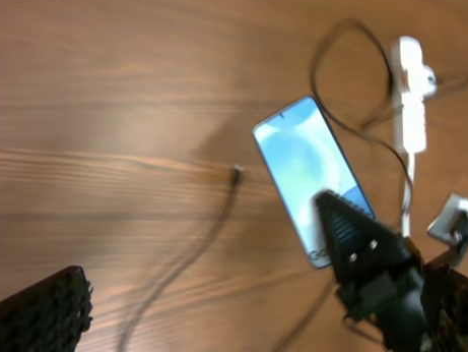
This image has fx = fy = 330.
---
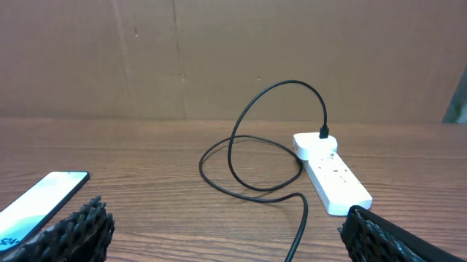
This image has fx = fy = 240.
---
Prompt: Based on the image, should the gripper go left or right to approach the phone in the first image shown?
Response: Right.

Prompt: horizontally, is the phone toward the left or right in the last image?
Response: Left.

